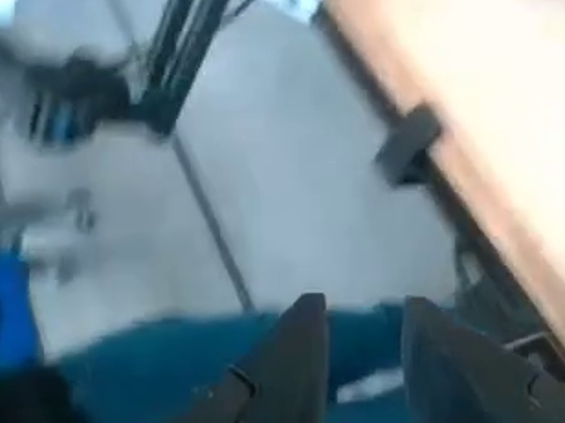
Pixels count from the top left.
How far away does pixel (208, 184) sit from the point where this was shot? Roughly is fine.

92 in

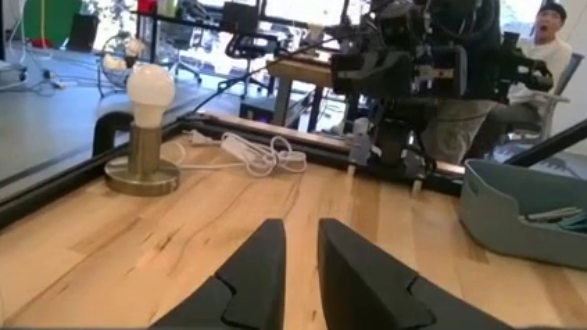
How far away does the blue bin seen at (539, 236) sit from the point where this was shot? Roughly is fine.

22 in

